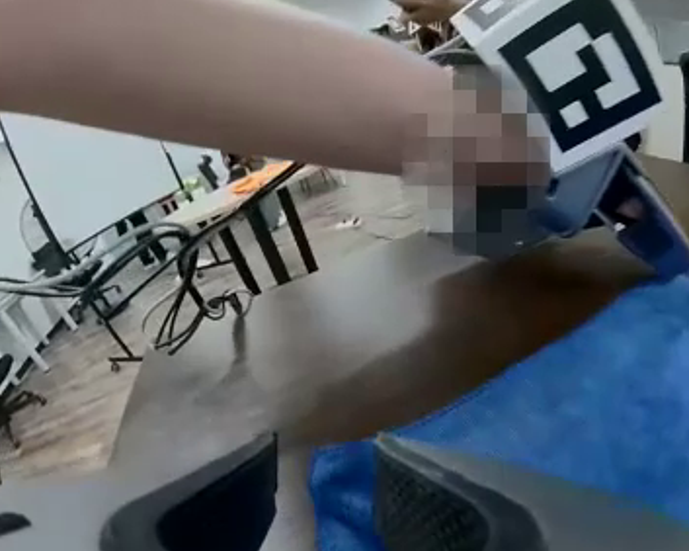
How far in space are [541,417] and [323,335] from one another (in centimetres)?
14.1

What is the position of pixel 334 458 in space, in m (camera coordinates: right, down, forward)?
(-0.004, 0.083, 0.120)

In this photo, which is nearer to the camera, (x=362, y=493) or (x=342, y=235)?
(x=362, y=493)

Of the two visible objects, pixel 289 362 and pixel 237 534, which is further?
pixel 289 362

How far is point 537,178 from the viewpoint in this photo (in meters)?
0.124

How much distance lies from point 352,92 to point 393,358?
0.460 ft

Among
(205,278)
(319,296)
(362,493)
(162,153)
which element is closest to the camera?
(362,493)

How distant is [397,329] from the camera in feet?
0.619

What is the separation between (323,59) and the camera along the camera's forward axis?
11.6 centimetres

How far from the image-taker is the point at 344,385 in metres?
0.158

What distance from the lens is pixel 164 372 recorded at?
211 mm

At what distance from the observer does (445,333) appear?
174mm

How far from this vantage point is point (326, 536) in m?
0.090

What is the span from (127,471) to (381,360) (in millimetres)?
171

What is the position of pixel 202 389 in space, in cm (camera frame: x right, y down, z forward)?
(-9.9, 7.9, 18.2)

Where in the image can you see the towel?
(682, 413)

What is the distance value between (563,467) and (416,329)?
111 millimetres

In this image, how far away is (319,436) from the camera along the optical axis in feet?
0.438
